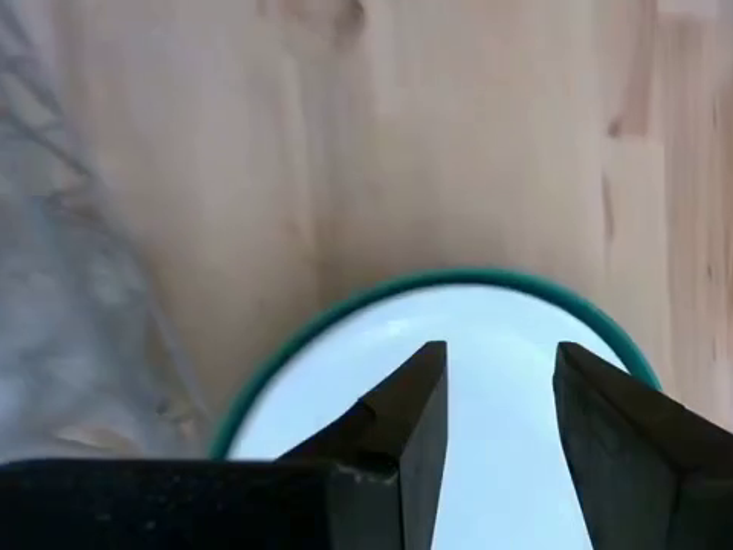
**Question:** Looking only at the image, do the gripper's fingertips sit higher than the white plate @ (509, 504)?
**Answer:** yes

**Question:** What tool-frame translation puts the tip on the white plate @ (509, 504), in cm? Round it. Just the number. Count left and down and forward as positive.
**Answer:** (-3, +17, +13)

